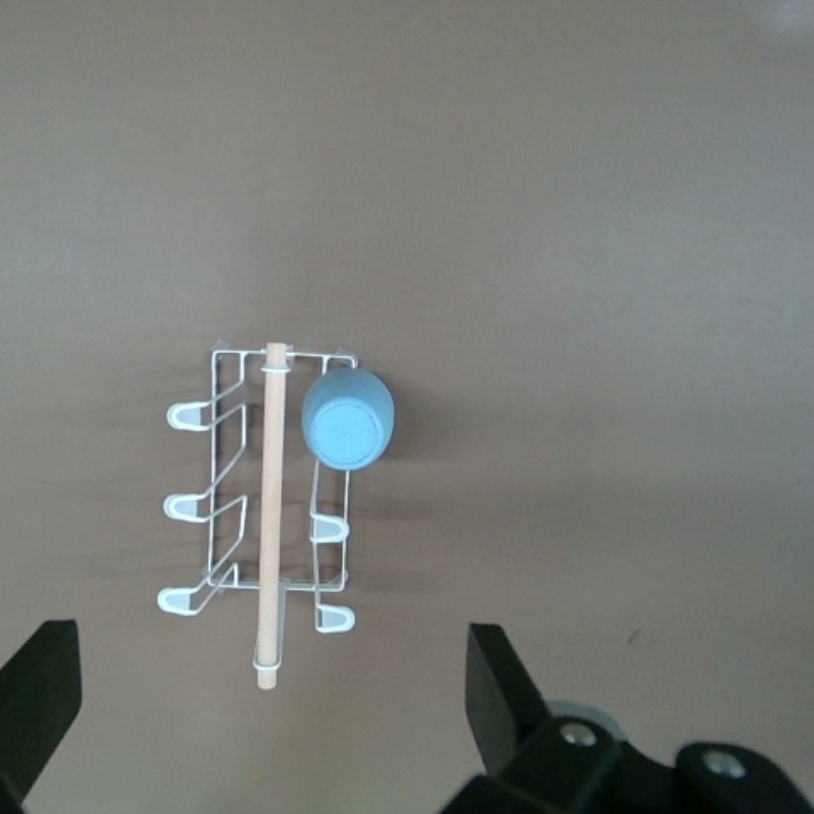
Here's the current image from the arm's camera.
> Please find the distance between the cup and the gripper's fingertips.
The gap between the jaw tips and the cup is about 12.1 inches.
